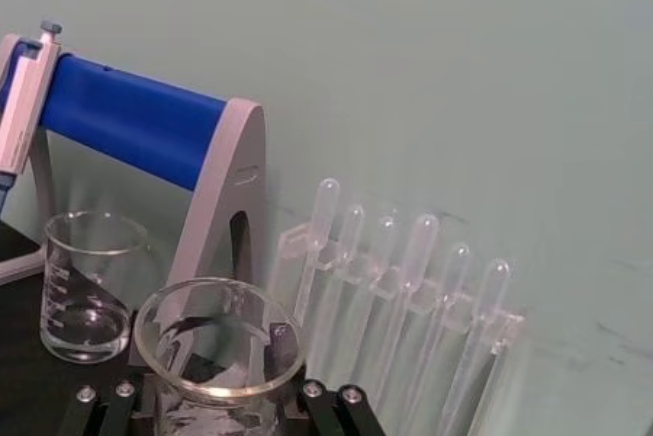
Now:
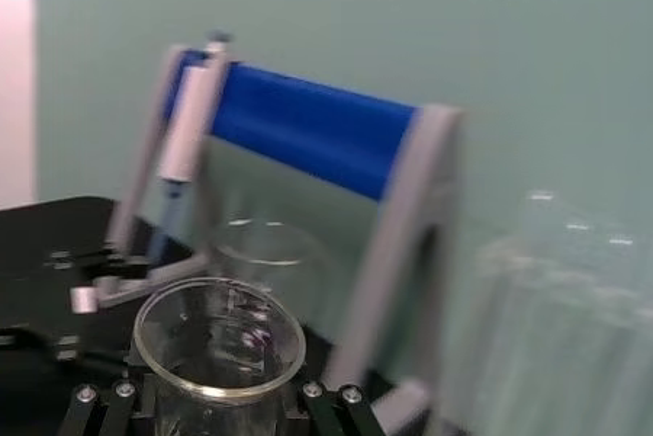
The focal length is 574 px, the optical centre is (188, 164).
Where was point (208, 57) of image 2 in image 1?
[38, 47]
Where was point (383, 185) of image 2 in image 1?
[198, 174]
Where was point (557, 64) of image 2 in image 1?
[350, 66]
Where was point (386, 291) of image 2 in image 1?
[195, 274]
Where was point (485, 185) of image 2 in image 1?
[294, 176]
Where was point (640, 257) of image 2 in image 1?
[402, 236]
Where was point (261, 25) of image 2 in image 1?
[102, 20]
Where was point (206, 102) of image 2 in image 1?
[37, 93]
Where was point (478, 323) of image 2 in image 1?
[281, 302]
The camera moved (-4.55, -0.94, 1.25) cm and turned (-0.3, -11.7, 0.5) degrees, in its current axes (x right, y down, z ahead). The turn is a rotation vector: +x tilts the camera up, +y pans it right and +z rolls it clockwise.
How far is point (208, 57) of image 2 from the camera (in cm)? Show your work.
In image 1: (38, 47)
Lens distortion: small
Without the rotation = (38, 47) rotated by (0.3, 11.7, -0.5) degrees = (157, 48)
Parallax in x = 157 - 208 = -51 px
Pixels from centre = 157 - 188 = -31 px
Depth = (focal length × move right - pixels from centre × move ahead) / parallax = (574 × (-4.55) - (-31) × 1.25) / (-51) = (-2611.7 - (-38.75)) / (-51) = -2572.95 / (-51) = 50.4 cm
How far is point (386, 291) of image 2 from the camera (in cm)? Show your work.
In image 1: (195, 274)
Lens distortion: small
Without the rotation = (195, 274) rotated by (0.3, 11.7, -0.5) degrees = (315, 273)
Parallax in x = 315 - 386 = -71 px
Pixels from centre = 315 - 188 = 127 px
Depth = (focal length × move right - pixels from centre × move ahead) / parallax = (574 × (-4.55) - 127 × 1.25) / (-71) = (-2611.7 - 158.75) / (-71) = -2770.45 / (-71) = 39.0 cm
